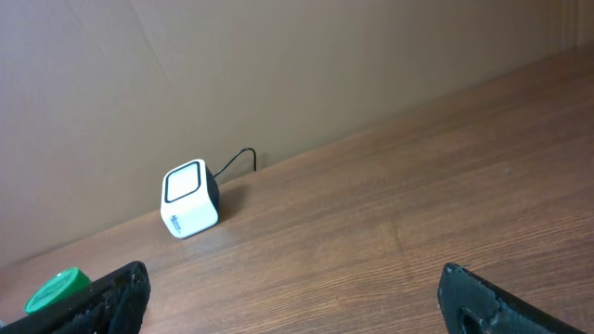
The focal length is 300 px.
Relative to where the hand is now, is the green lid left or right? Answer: Easy: left.
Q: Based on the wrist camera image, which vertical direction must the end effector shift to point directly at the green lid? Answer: Should be down.
